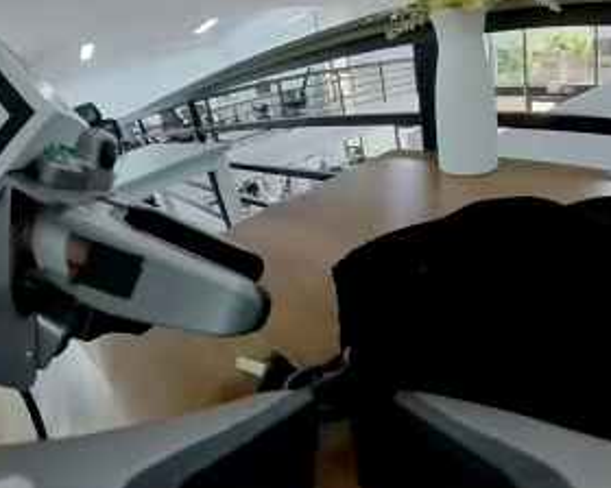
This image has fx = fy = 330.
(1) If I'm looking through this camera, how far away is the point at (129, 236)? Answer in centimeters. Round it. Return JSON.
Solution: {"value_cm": 14}
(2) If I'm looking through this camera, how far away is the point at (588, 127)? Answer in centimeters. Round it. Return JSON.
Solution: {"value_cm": 40}
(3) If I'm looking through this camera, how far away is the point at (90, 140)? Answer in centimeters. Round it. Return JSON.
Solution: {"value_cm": 16}
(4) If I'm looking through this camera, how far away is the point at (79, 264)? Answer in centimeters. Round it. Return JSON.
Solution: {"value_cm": 13}
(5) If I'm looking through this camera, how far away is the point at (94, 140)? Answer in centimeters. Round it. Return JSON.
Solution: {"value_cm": 16}
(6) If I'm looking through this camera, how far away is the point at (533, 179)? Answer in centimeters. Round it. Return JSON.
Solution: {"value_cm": 39}
